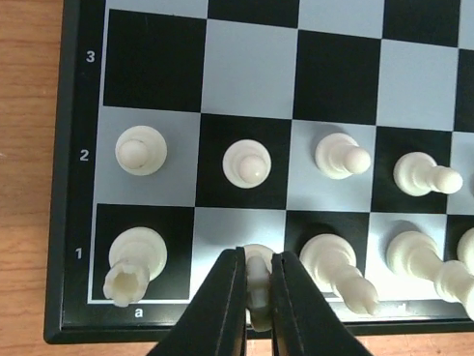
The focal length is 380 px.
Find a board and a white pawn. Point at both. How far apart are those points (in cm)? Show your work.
Board: at (403, 27), depth ≈ 13.8 cm
White pawn: at (417, 174), depth ≈ 13.1 cm
Gap across the image ≈ 5.3 cm
Depth gap = 13.8 - 13.1 = 0.7 cm
Distance = √(gap across the image² + depth gap²) = √(5.3² + 0.7²) = 5.3 cm
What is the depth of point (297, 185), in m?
0.133
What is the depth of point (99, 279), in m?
0.123
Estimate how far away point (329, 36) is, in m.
0.134
